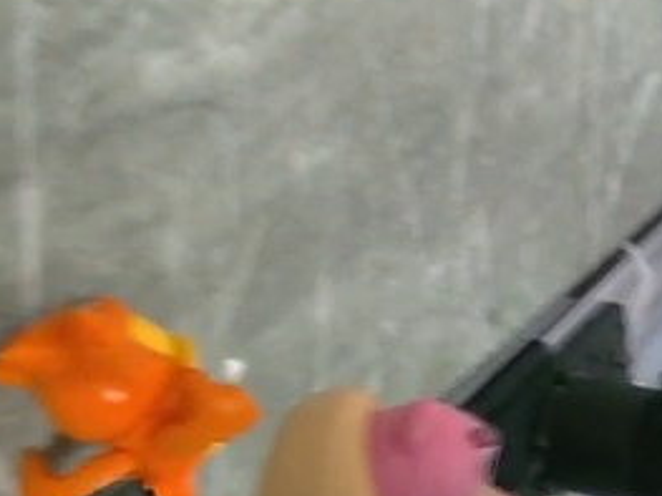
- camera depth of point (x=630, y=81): 595 mm
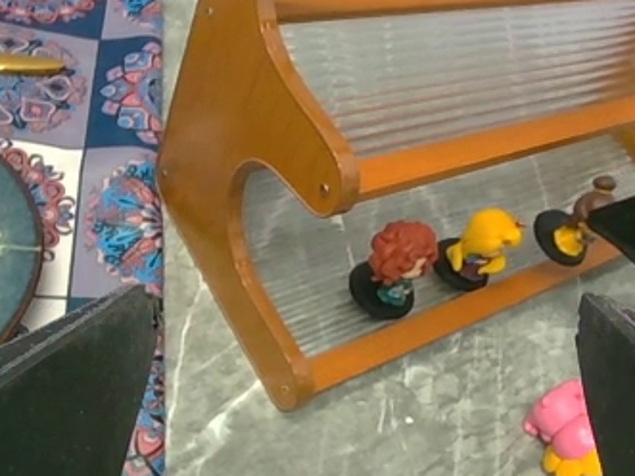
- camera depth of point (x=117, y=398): 135 mm
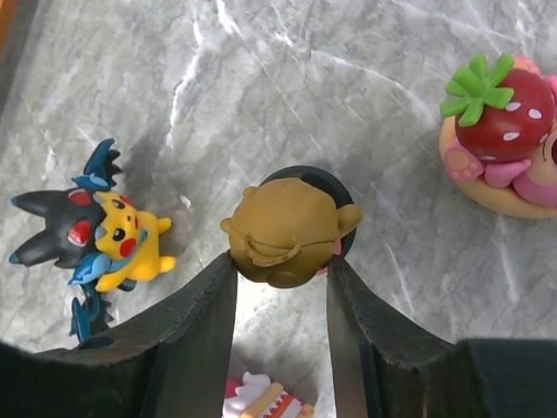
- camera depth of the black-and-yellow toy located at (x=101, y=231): 169 mm
